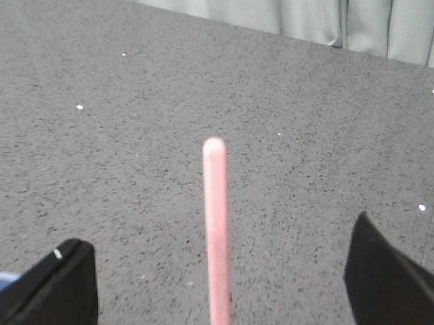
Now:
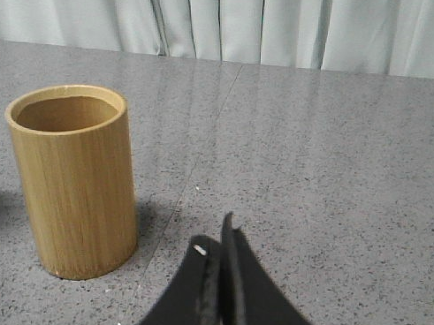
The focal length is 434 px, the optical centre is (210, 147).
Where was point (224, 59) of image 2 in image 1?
[433, 65]
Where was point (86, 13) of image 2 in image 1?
out of view
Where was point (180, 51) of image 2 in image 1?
[364, 45]
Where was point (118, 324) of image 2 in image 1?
out of view
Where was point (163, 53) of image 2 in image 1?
[339, 44]
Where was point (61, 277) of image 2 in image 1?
out of view
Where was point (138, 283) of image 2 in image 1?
out of view
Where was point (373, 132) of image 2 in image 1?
out of view
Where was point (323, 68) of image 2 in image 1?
out of view
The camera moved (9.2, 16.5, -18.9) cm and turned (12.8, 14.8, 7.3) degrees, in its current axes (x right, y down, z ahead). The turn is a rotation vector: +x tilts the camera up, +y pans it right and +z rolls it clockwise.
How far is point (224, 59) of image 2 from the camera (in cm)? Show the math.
In image 1: (433, 65)
Lens distortion: small
Corrected for the turn = (433, 65) rotated by (-12.8, -14.8, -7.3) degrees = (297, 148)
Parallax in y = 148 - 59 = 89 px
Pixels from centre = 148 - 147 = 1 px
Depth = (focal length * move down - pixels from centre * move ahead) / parallax = (434 * 16.5 - 1 * (-18.9)) / 89 = (7161 - (-18.9)) / 89 = 7179.9 / 89 = 80.7 cm
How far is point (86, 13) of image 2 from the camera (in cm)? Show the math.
In image 1: out of view, so can't triangulate
Estimated depth ~ 81.3 cm
